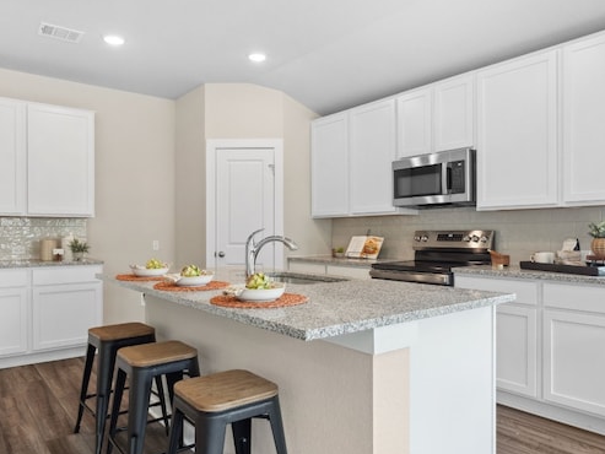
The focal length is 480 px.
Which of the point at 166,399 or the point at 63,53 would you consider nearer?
the point at 166,399

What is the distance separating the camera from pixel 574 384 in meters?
2.77

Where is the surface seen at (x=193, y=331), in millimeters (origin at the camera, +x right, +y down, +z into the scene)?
(-611, 588, 2664)

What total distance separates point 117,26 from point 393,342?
10.9ft

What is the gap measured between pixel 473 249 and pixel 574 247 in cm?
83

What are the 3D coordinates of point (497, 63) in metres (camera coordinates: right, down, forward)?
(1.45, -1.22, 3.58)

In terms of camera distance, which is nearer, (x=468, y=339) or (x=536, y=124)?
(x=468, y=339)

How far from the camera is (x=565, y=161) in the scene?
310cm

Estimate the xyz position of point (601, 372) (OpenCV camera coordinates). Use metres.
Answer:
(1.68, 0.82, 2.66)

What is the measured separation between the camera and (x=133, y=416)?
2.05 m

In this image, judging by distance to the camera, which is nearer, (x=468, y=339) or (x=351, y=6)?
(x=468, y=339)

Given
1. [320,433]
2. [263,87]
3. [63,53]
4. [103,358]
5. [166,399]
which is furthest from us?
[263,87]

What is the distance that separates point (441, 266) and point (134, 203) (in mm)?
3352

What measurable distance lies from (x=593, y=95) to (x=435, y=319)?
2077 millimetres

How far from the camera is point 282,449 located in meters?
1.72

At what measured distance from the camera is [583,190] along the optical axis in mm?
3012

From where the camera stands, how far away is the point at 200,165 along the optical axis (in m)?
4.98

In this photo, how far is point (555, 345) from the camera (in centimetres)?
286

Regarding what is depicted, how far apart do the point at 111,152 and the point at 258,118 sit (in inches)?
63.7

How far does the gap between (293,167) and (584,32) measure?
2.79m

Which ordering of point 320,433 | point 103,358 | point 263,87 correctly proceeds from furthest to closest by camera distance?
point 263,87 → point 103,358 → point 320,433

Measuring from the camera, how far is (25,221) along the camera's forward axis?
4607mm

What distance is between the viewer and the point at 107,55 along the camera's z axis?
4.23m
